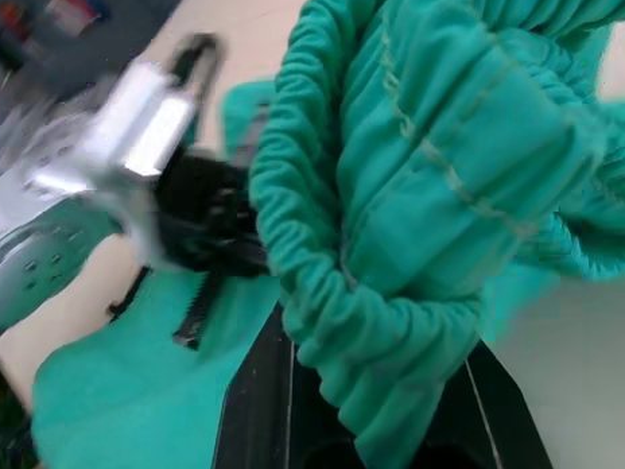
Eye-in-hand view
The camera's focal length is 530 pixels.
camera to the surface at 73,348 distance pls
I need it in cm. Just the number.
29.3

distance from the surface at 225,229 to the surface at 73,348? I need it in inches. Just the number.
5.6

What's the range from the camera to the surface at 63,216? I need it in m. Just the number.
0.249

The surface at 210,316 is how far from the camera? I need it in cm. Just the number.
25.3

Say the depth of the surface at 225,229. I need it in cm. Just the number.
21.0

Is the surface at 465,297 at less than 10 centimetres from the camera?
yep

